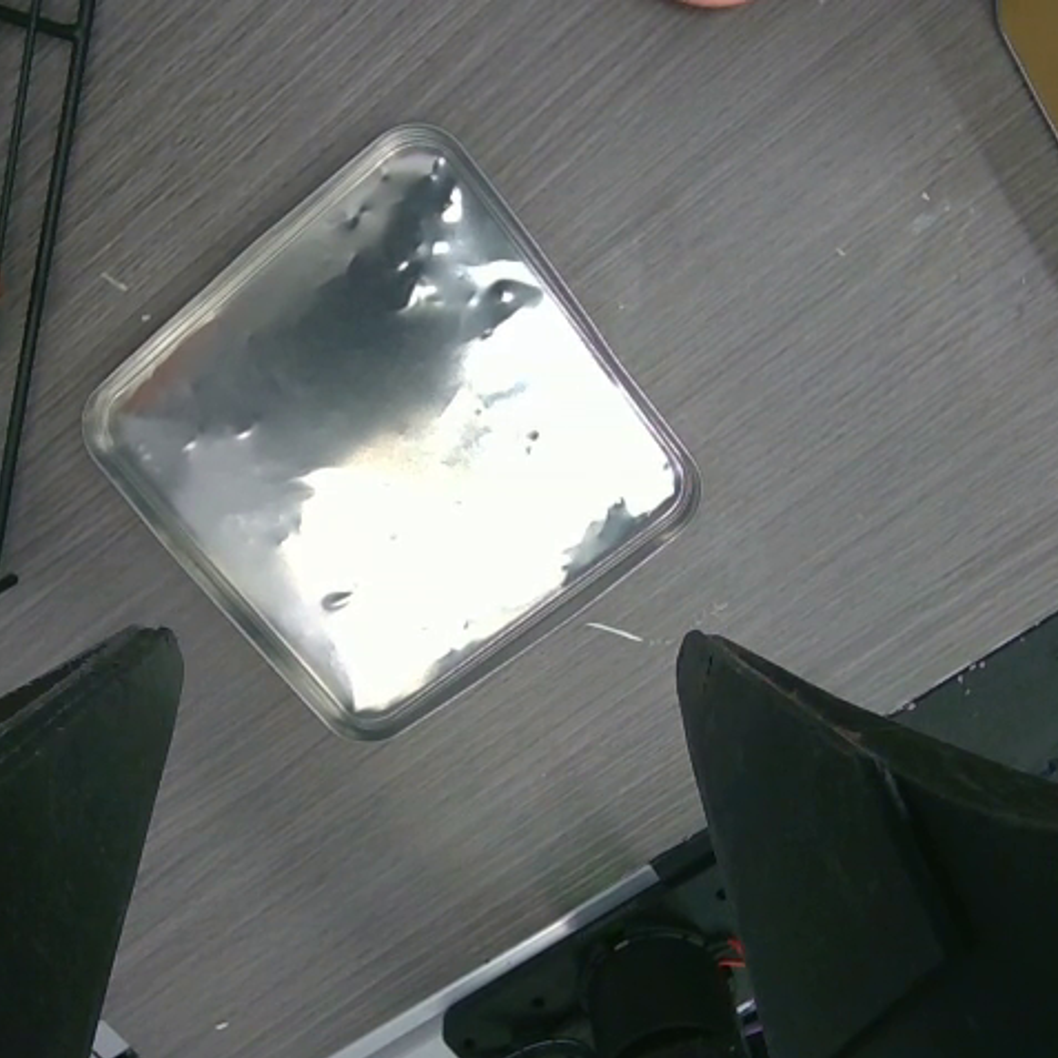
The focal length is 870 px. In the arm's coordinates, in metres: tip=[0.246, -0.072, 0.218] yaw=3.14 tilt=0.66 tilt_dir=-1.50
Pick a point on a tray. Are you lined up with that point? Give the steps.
Tray: pixel (387, 442)
Spot straight below the gripper: (461, 472)
Error right in the picture ≈ -0.029 m
Error up in the picture ≈ 0.011 m
Picture right, in the arm's axes = (cos(yaw), sin(yaw)) = (cos(3.14), sin(3.14)) = (-1.000, 0.002)
Picture up, in the arm's axes = (-sin(yaw), cos(yaw)) = (-0.002, -1.000)
Move = error right · picture right + error up · picture up = -0.029 · (-1.000, 0.002) + 0.011 · (-0.002, -1.000) = (0.029, -0.011) m
New position = tip + move = (0.246, -0.072) + (0.029, -0.011) = (0.275, -0.083) m
Length of the move = √(0.029² + (-0.011)²) = 0.031 m
Lined up (within 0.02 m)? 0.031 ≥ 0.02, so no
